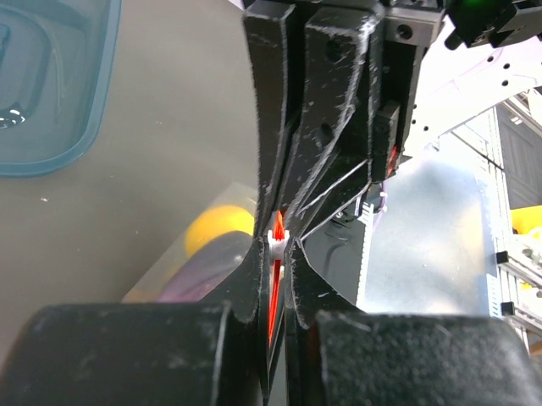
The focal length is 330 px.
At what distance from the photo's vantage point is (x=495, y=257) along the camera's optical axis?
2.603 feet

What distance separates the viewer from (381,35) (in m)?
0.119

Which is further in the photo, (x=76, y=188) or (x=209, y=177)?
(x=209, y=177)

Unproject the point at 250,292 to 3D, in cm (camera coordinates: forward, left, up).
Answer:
(8.8, 0.7, -2.4)

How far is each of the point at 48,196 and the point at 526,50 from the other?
57.6cm

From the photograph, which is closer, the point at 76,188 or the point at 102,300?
the point at 102,300

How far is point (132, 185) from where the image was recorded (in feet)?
1.416

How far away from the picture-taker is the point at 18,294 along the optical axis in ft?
1.095

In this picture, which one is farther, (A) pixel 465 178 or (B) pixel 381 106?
(A) pixel 465 178

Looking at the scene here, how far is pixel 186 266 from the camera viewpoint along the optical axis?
1.396ft

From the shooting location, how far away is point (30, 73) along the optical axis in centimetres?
41.5

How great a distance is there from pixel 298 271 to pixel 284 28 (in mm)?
87

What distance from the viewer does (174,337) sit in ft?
0.107

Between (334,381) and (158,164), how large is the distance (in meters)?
0.467

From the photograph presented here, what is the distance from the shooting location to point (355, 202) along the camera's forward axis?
0.614m

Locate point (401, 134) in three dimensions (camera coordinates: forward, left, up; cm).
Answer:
(16.7, -6.4, 3.5)

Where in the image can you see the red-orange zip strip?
[275,291]

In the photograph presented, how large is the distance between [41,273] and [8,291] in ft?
0.099
